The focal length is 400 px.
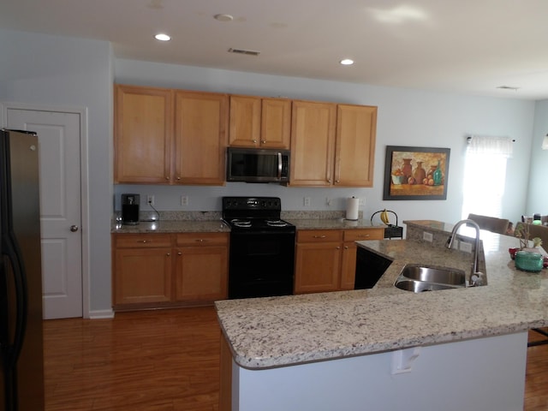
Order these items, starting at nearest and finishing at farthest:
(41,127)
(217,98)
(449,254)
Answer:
1. (449,254)
2. (41,127)
3. (217,98)

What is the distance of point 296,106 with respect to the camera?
4359 mm

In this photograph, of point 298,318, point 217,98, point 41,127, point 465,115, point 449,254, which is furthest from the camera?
point 465,115

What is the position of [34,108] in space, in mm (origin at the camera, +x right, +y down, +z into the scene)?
(-2059, -836, 3418)

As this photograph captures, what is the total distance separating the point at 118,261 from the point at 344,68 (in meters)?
3.03

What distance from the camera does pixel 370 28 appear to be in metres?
3.01

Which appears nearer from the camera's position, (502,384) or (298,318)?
(298,318)

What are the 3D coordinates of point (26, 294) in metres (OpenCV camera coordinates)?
(-1.15, 0.41, 1.85)

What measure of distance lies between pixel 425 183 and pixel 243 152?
2.75 meters

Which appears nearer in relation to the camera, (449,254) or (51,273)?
(449,254)

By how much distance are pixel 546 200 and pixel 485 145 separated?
1.23 metres

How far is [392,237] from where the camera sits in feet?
16.1

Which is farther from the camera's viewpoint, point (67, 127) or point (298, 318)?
point (67, 127)

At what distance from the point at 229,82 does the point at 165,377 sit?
3.12 metres

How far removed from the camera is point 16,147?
1815mm

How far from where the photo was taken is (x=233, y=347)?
3.49 ft

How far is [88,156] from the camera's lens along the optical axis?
361 centimetres

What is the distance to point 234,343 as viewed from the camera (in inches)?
42.3

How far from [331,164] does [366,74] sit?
42.6 inches

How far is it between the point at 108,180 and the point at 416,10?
114 inches

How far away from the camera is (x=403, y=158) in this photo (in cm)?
532

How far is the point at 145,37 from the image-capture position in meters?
3.38

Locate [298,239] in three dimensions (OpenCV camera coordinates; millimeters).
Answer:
(264, 366, 4297)
